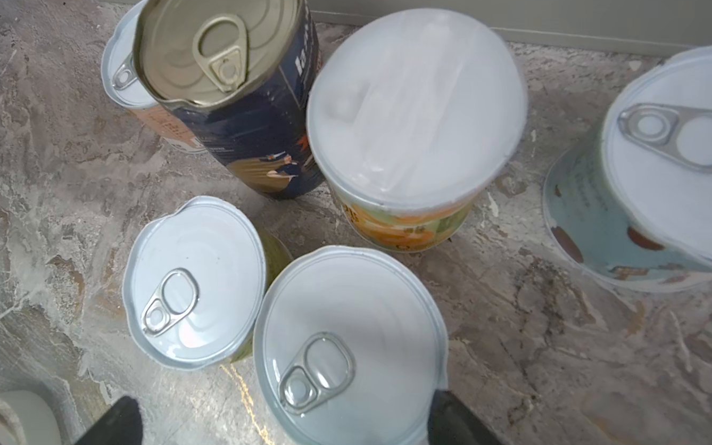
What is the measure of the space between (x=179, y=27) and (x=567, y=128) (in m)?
0.199

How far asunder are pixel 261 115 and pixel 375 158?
4.7 centimetres

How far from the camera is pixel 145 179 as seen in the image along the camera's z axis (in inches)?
9.37

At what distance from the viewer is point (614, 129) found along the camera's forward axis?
0.152 metres

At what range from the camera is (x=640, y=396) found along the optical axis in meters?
0.185

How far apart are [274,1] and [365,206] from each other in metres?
0.079

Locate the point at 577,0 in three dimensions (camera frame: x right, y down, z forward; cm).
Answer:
(10.3, -10.0, 19.6)

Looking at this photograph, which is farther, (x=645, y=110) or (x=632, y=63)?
(x=632, y=63)

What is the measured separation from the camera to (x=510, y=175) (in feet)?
0.697

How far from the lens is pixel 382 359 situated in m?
0.140

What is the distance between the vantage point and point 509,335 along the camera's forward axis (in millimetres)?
194

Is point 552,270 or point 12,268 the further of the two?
point 12,268

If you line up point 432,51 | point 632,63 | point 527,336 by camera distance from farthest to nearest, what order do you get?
point 632,63
point 527,336
point 432,51

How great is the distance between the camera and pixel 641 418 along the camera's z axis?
183mm

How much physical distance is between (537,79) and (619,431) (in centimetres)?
16.4

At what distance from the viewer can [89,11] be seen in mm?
288

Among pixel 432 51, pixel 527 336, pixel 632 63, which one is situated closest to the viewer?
pixel 432 51

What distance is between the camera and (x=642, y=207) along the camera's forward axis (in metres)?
0.145

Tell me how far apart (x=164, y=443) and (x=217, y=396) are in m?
0.042

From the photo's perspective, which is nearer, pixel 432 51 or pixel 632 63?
pixel 432 51

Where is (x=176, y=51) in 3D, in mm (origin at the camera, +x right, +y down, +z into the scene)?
(-71, -64, 129)

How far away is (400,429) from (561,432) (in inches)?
3.55

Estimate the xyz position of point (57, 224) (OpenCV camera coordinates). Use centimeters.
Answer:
(-23.4, 0.2, 23.8)
